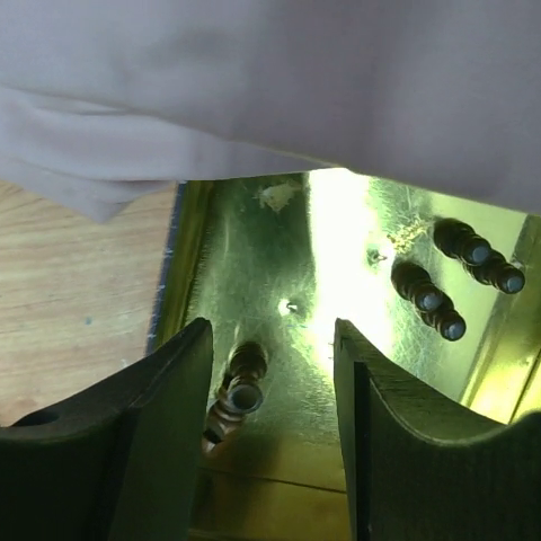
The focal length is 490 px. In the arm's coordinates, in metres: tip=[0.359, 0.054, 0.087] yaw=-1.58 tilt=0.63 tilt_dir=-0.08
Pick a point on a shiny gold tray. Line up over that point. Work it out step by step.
Shiny gold tray: at (287, 241)
Going straight down, the gripper lands at: (271, 279)
Error right in the picture ≈ 0.007 m
Error up in the picture ≈ 0.016 m
Picture right, in the arm's axes = (cos(yaw), sin(yaw)) = (cos(-1.58), sin(-1.58)) = (-0.009, -1.000)
Picture up, in the arm's axes = (-sin(yaw), cos(yaw)) = (1.000, -0.009)
Move = error right · picture right + error up · picture up = 0.007 · (-0.009, -1.000) + 0.016 · (1.000, -0.009) = (0.016, -0.007) m
Target = tip + move = (0.359, 0.054) + (0.016, -0.007) = (0.375, 0.047) m
Length of the move = √(0.016² + (-0.007)²) = 0.017 m
Already lined up (within 0.02 m)? 0.017 < 0.02, so yes
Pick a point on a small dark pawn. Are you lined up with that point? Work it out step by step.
Small dark pawn: at (457, 241)
Going straight down, the gripper lands at: (271, 279)
Error right in the picture ≈ 0.073 m
Error up in the picture ≈ 0.020 m
Picture right, in the arm's axes = (cos(yaw), sin(yaw)) = (cos(-1.58), sin(-1.58)) = (-0.009, -1.000)
Picture up, in the arm's axes = (-sin(yaw), cos(yaw)) = (1.000, -0.009)
Move = error right · picture right + error up · picture up = 0.073 · (-0.009, -1.000) + 0.020 · (1.000, -0.009) = (0.019, -0.073) m
Target = tip + move = (0.359, 0.054) + (0.019, -0.073) = (0.378, -0.019) m
Length of the move = √(0.019² + (-0.073)²) = 0.075 m
Lined up (within 0.02 m)? 0.075 ≥ 0.02, so no
